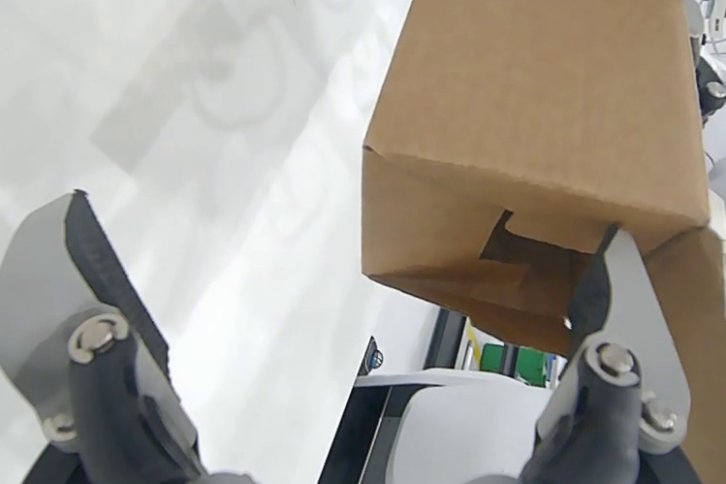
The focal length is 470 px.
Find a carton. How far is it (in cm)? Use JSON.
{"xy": [536, 115], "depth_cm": 10.9}
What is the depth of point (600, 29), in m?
0.123
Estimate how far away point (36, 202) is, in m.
0.159
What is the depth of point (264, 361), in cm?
29.3
